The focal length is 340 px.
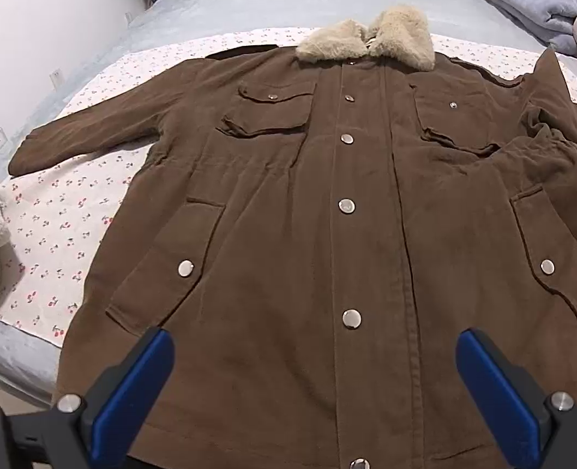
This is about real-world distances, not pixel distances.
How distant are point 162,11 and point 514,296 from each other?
4.718 feet

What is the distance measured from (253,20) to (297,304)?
84.0 centimetres

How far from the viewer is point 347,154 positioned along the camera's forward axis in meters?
0.348

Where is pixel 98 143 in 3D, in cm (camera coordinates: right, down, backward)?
(-30.6, -14.5, -46.1)

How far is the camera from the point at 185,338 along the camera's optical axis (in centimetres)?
24.6

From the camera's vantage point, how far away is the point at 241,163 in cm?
36.2

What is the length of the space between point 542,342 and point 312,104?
1.272 ft

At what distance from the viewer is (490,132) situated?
0.371 metres

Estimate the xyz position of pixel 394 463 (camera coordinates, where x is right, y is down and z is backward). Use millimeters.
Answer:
(72, 162, -187)

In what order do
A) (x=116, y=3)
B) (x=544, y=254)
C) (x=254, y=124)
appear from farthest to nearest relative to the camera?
(x=116, y=3), (x=254, y=124), (x=544, y=254)

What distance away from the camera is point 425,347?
0.227 m

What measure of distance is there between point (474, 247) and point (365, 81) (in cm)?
31.5

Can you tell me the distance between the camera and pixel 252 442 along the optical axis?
0.197 metres

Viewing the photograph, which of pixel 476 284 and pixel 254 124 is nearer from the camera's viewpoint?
pixel 476 284

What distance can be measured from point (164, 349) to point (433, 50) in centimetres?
58.0

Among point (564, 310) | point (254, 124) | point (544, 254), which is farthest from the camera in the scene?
point (254, 124)

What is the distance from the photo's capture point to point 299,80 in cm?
47.7

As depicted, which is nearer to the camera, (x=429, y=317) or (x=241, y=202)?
(x=429, y=317)

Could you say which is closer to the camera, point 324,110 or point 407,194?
point 407,194

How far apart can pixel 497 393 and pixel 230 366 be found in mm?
195

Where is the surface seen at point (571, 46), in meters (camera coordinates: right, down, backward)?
(0.791, -0.549, -0.577)

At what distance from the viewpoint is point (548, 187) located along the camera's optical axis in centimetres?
26.3

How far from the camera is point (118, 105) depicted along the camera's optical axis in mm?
524
